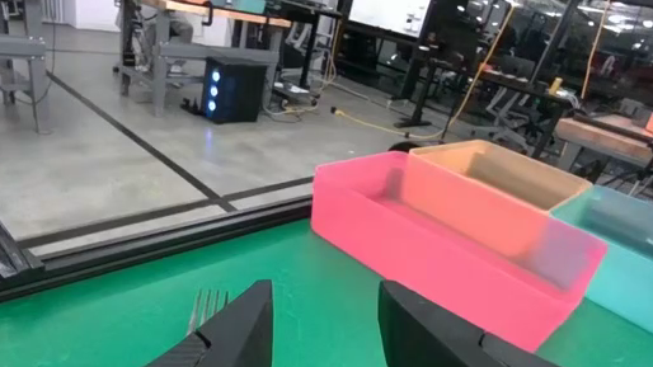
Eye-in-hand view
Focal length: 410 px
Operator: How far to the side of the end effector does the pink rectangular bin at (x=515, y=293) lie? No need to be exact. Use a full sentence.
Robot: The lateral offset of the pink rectangular bin at (x=515, y=293) from the gripper fingertips is 16 cm right.
Operator: How far apart sideways are the gripper tips and the translucent teal bin at (x=642, y=281), and in what direction? No need to be exact. Use a full sentence.
Robot: The horizontal offset in the image from the tool tip to the translucent teal bin at (x=642, y=281) is 33 cm right.
Operator: Work out how far the pink rectangular bin at (x=515, y=293) is from the camera's viewpoint. No need to be exact. Use a full sentence.
Robot: The pink rectangular bin at (x=515, y=293) appears at a camera distance of 30 cm.
Operator: What forward advance puts the fingertips level with the translucent teal bin at (x=642, y=281)? No need to be exact. Use a full sentence.
Robot: The forward offset of the translucent teal bin at (x=642, y=281) from the gripper's fingertips along the gripper's axis is 26 cm.
